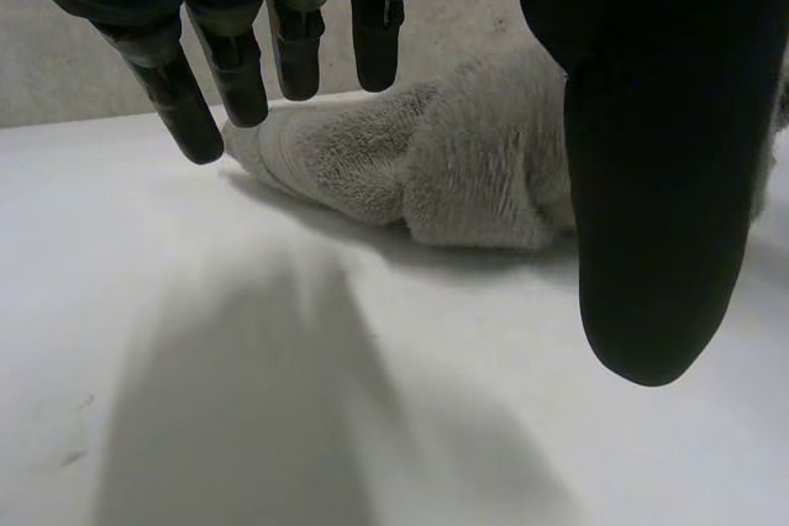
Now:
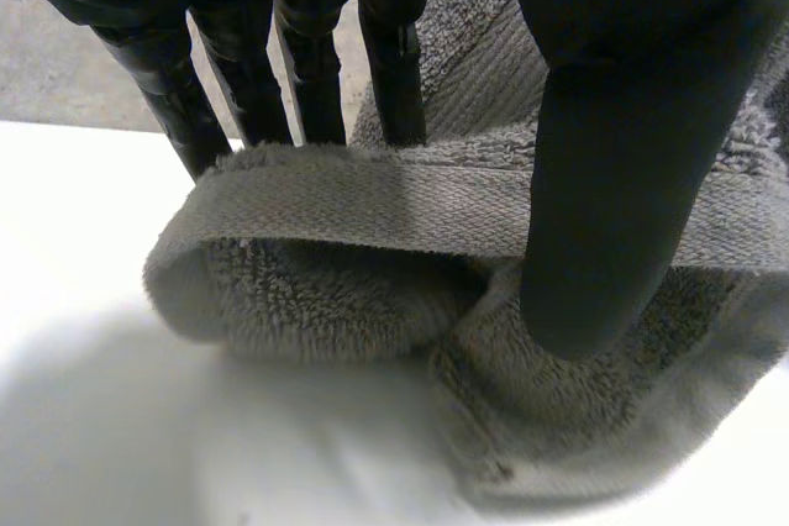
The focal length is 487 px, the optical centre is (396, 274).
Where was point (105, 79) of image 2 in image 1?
hidden
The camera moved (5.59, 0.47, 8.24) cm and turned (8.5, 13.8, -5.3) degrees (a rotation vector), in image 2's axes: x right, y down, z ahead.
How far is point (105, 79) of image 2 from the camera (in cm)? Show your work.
Match in image 1: hidden, so can't triangulate
Depth ≈ 55.2 cm
